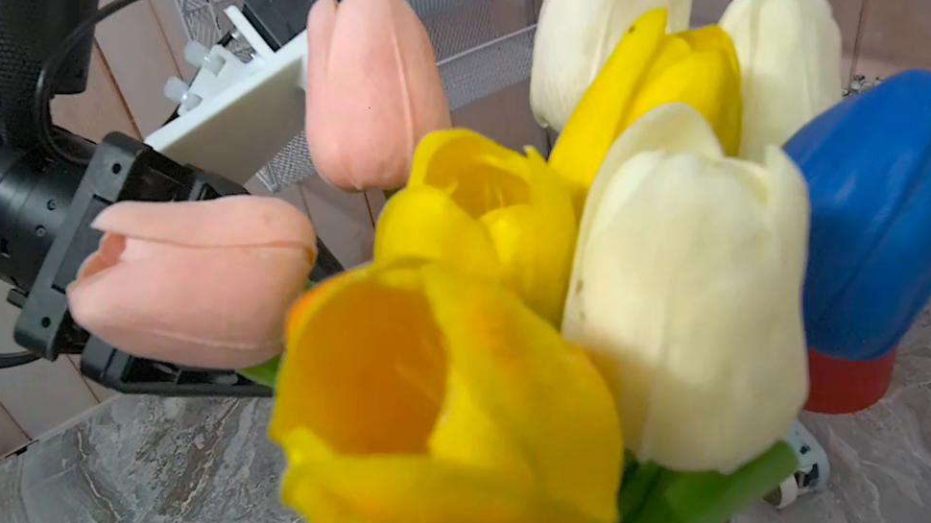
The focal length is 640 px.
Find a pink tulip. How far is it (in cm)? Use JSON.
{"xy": [371, 72], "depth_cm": 14.6}
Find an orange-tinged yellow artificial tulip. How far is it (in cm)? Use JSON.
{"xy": [659, 68], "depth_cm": 10.8}
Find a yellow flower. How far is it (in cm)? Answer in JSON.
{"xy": [513, 208], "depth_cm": 9.9}
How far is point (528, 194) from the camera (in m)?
0.105
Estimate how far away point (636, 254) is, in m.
0.082
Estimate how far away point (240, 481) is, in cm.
47.5
